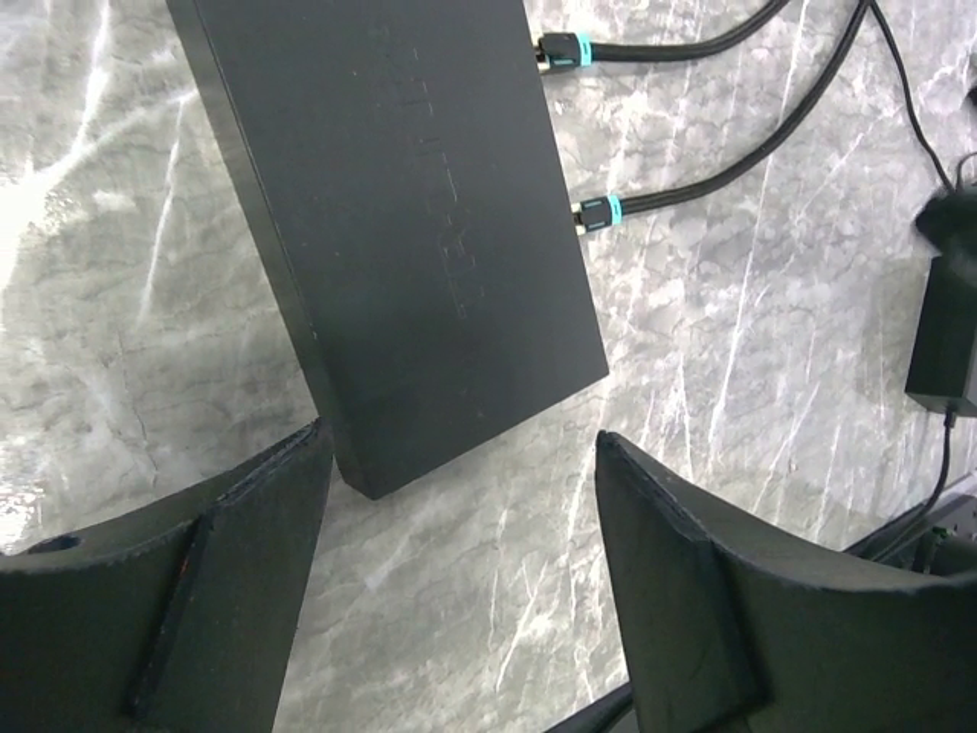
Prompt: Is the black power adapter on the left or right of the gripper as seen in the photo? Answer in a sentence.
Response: That's right.

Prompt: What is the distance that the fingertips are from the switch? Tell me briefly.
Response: Close to 7 centimetres.

